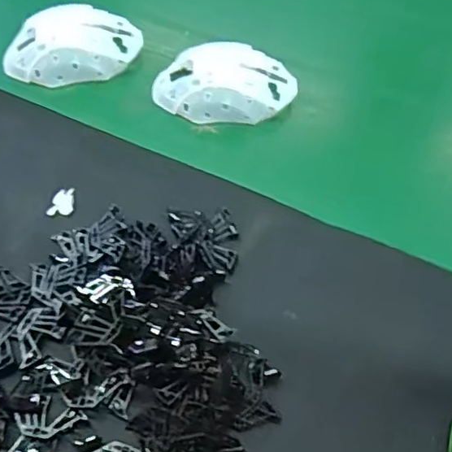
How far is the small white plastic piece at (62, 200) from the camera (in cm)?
40.6
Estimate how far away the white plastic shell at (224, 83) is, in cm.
45.5
